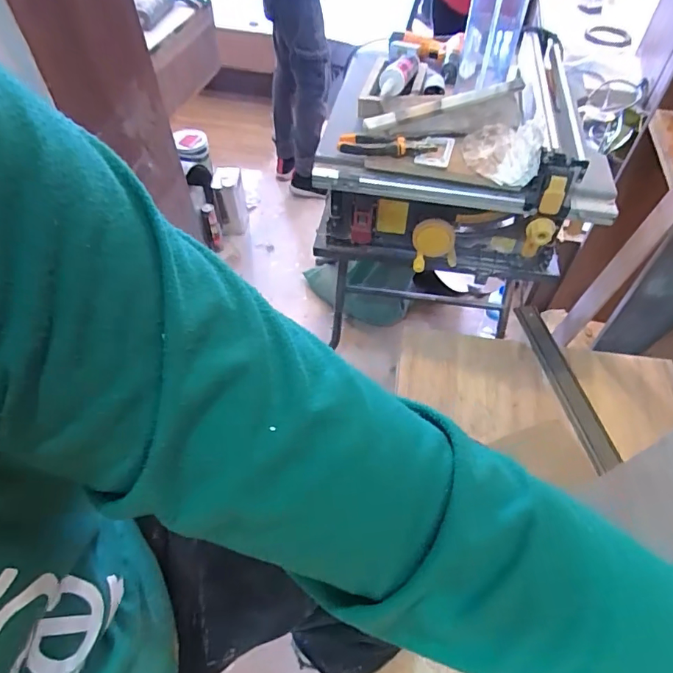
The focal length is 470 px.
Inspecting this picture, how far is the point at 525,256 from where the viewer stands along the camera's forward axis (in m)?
1.138

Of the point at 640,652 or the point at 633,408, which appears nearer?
the point at 640,652

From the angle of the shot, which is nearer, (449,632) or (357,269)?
(449,632)

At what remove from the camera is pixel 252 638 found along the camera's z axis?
42.5cm

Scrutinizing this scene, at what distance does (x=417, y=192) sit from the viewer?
955 millimetres

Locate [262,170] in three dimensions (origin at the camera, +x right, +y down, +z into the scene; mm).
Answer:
(-375, -849, 2500)

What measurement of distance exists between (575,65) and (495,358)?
1.633m

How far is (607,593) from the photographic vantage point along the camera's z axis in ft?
0.588

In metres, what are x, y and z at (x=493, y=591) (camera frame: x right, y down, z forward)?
(0.066, 0.107, 0.189)

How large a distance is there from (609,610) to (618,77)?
7.878ft

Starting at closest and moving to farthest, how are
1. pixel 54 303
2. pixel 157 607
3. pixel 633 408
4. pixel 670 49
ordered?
1. pixel 54 303
2. pixel 157 607
3. pixel 633 408
4. pixel 670 49

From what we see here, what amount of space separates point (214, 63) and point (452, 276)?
109.2 centimetres

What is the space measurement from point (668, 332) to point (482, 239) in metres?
0.490

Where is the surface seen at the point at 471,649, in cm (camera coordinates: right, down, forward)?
(6.0, 13.8, 19.8)

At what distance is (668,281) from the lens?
1.010 metres

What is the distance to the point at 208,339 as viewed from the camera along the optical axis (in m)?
0.159

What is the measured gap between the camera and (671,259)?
977 mm

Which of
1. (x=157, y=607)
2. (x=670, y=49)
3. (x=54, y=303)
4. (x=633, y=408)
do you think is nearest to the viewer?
(x=54, y=303)

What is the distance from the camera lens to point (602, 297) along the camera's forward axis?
1003 millimetres

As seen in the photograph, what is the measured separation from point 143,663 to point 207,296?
299 millimetres

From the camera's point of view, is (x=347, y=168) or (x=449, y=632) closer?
(x=449, y=632)

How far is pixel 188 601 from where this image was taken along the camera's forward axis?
400mm

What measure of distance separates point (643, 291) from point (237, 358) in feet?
3.749
